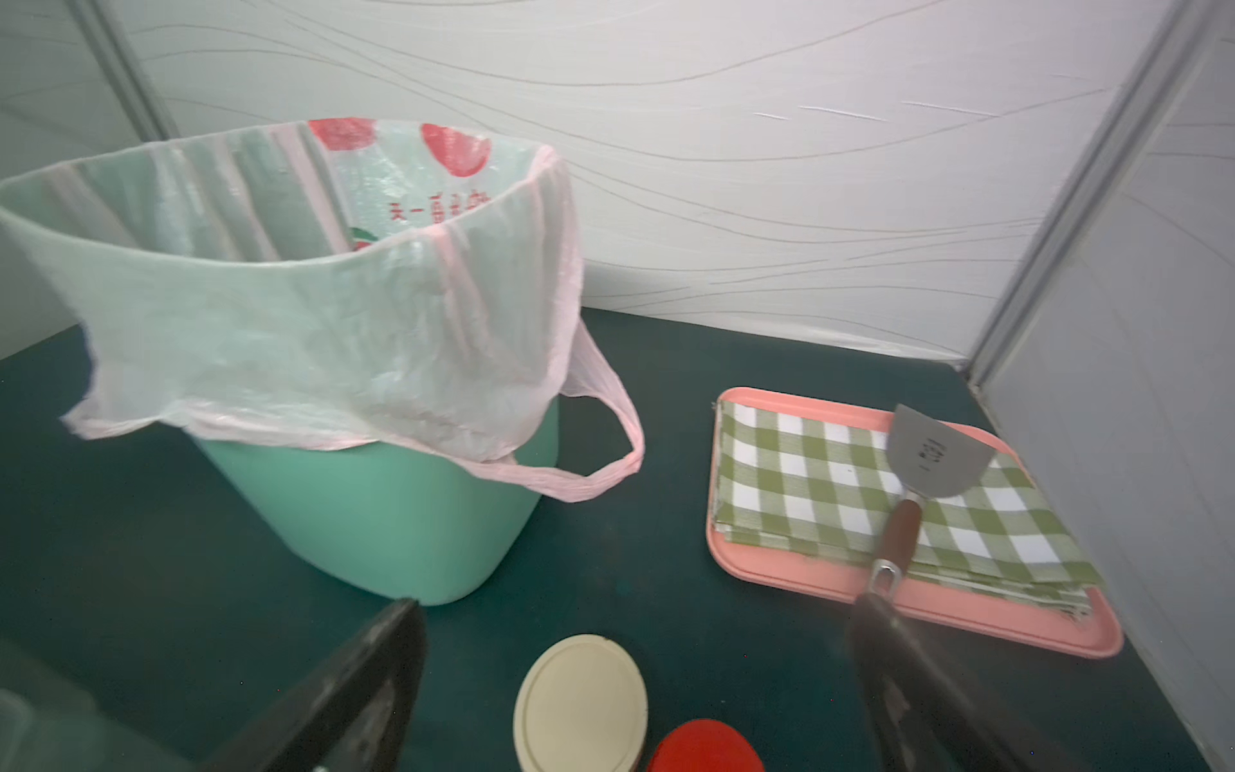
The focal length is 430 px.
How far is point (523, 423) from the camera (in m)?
0.261
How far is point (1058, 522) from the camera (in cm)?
40.1
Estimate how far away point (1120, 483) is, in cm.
39.6
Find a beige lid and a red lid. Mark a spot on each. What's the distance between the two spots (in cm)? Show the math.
Beige lid: at (581, 706), depth ≈ 26.5 cm
Red lid: at (705, 746), depth ≈ 24.5 cm
Difference in the image plane ≈ 7.3 cm
Depth difference = 26.5 - 24.5 = 2.0 cm
Distance = √(difference in the image plane² + depth difference²) = √(7.3² + 2.0²) = 7.6 cm
